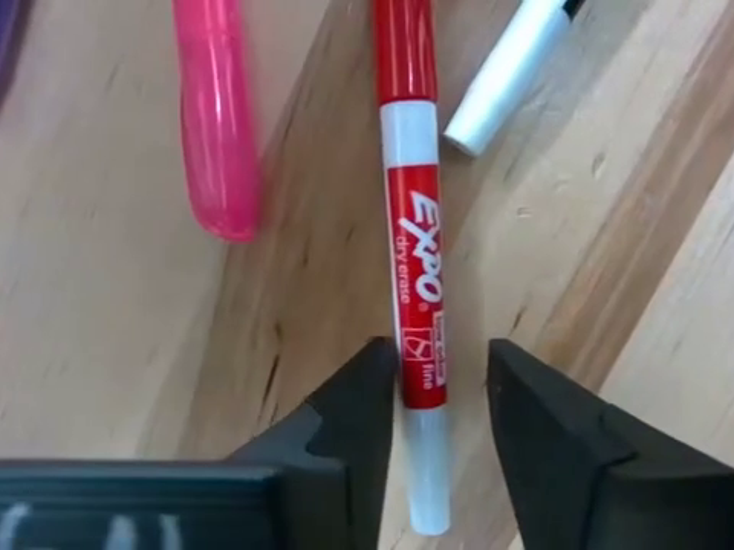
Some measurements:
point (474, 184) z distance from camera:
3 in
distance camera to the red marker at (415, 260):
3 in
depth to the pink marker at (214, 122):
3 in
